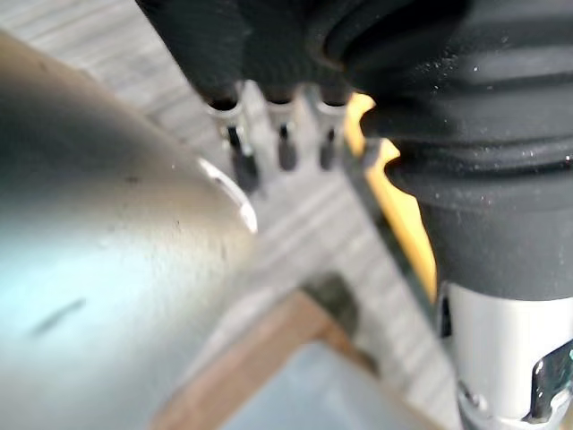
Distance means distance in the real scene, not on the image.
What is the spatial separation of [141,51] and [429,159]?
59.0 cm

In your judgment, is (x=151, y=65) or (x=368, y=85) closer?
(x=368, y=85)

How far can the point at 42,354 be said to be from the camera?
0.157 ft

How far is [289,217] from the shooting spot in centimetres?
61.9

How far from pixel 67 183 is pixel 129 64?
1.870 ft

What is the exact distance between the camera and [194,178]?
6.2 cm

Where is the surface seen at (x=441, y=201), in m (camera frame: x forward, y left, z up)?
(0.063, -0.034, 0.005)

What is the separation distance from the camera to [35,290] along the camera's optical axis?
47 mm

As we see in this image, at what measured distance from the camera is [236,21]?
0.218 ft

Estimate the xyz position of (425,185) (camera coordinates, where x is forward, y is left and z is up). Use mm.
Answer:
(65, -31, 9)

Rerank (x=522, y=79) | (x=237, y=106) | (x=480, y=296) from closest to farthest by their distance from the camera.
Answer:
(x=522, y=79)
(x=480, y=296)
(x=237, y=106)

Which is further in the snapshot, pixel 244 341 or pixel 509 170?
pixel 244 341

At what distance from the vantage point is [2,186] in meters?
0.042

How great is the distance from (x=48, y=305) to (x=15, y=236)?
0.044ft

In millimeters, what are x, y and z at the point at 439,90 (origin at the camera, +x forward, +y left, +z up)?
(49, -26, 24)

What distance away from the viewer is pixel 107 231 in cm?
4.4

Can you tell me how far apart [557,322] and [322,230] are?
59.3 centimetres

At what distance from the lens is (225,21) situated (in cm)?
6.6

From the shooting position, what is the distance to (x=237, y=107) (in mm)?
121

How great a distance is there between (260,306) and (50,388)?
58.9 centimetres

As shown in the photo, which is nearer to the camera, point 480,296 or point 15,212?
point 15,212

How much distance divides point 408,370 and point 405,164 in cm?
93.8

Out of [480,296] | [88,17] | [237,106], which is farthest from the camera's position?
[88,17]
